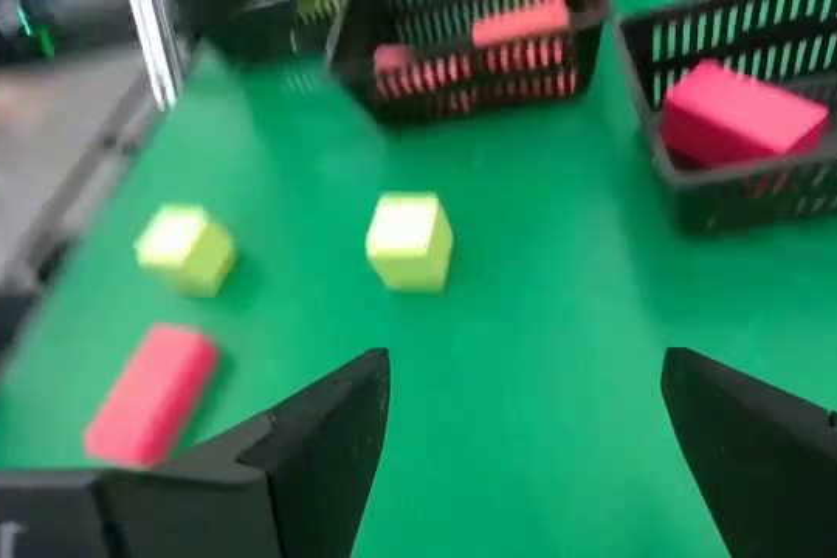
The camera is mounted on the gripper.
If you nudge a selection box from the salmon-red bar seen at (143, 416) to the yellow block seen at (408, 239) on this image using arrow keys, do you press right or left? Answer: right
Suppose the image is cut down the middle and the two halves trade places. Would the salmon-red bar then sit in the right-hand half? Answer: yes
Which side of the photo, top or bottom, should a crop start from so that the magenta-red rectangular block seen at (735, 121) disappears before the salmon-red bar? Answer: top
If this photo were flipped left-to-right, would the magenta-red rectangular block seen at (735, 121) be to the left or right of the yellow block seen at (408, 239)? Answer: left
Suppose the magenta-red rectangular block seen at (735, 121) gets flicked horizontally so it crosses the whole picture before leaving. Does it go right or left? Answer: left
